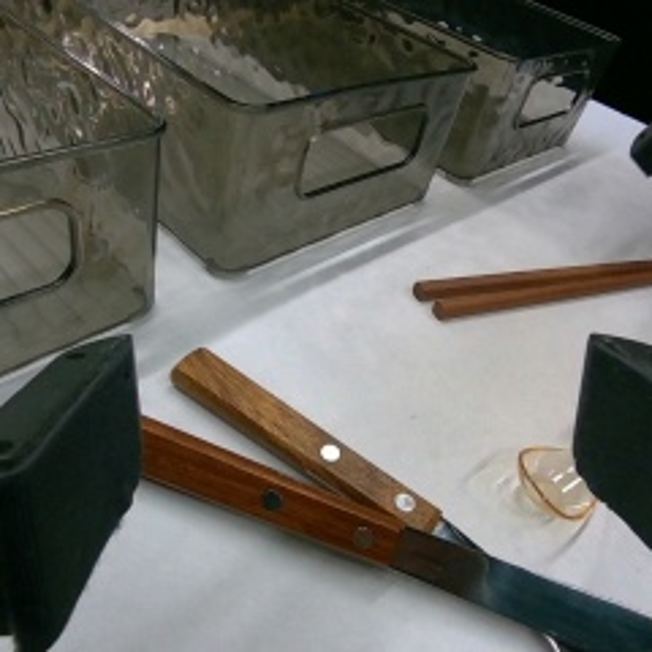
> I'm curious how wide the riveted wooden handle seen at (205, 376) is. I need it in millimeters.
Roughly 14 mm.
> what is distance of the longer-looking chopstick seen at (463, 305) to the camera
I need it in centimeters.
Roughly 26.3 cm.
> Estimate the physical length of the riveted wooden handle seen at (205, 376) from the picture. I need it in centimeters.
Roughly 9.5 cm.
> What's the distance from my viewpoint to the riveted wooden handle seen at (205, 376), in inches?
Roughly 7.8 in.
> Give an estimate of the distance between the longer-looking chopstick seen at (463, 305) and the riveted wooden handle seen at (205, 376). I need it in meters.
Roughly 0.125 m.
